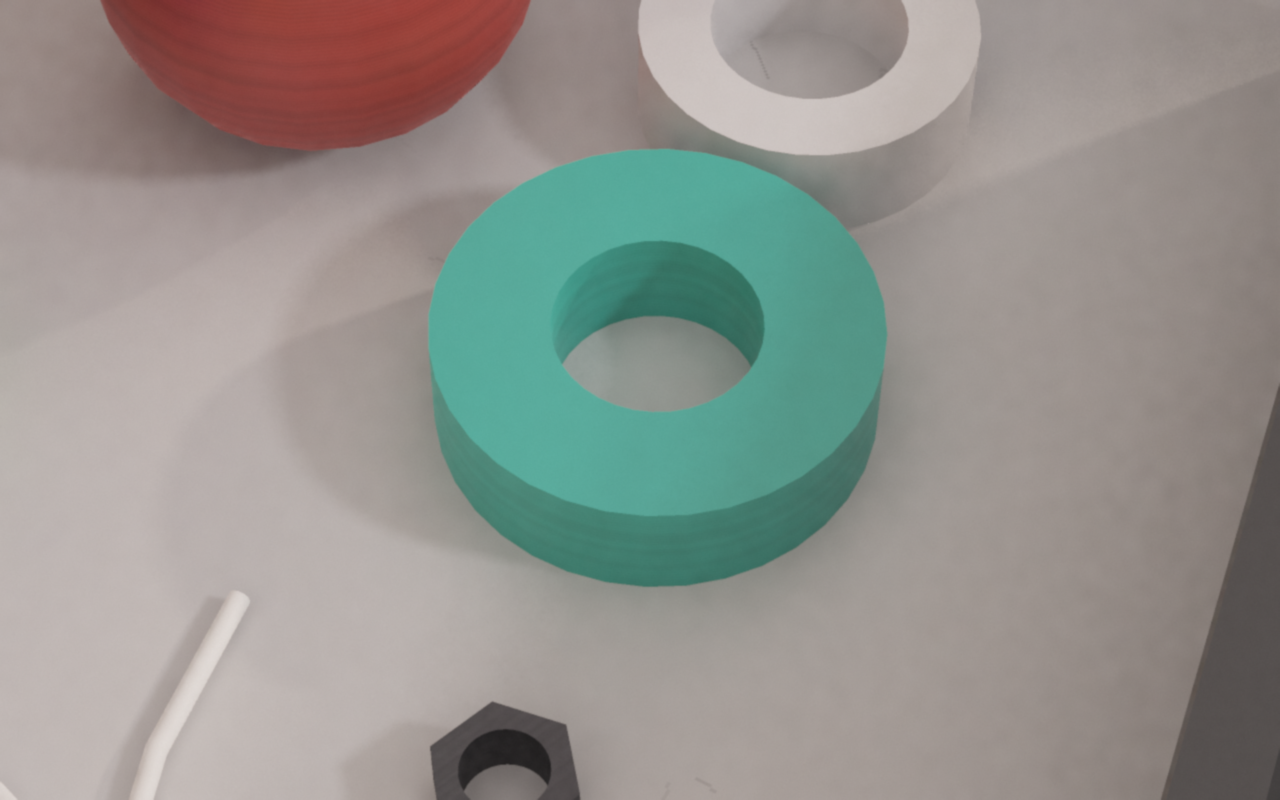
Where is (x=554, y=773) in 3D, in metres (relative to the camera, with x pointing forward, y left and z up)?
(0.420, 0.012, -0.051)

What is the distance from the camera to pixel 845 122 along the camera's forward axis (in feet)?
1.566

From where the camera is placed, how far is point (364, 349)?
0.475 meters

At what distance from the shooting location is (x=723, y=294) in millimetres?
468

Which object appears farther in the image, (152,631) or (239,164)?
(239,164)

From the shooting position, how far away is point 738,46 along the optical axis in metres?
0.511

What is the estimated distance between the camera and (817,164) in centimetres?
47.5

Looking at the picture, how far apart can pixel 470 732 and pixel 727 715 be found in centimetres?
3.9

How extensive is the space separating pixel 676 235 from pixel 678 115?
26mm

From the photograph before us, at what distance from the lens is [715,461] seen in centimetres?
44.0

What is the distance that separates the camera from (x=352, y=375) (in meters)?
0.472

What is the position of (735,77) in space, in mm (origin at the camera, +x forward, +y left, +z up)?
(483, -15, 51)

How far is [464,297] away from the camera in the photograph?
457 mm

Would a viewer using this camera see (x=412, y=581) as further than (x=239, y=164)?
No

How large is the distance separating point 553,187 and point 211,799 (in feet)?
0.356

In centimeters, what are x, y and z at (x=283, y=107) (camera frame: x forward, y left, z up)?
(46.4, 5.4, 4.5)

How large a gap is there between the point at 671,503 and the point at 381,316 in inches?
2.69

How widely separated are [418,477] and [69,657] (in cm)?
5.9

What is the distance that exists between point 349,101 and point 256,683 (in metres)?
0.090

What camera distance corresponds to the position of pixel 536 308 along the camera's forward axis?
0.456 metres
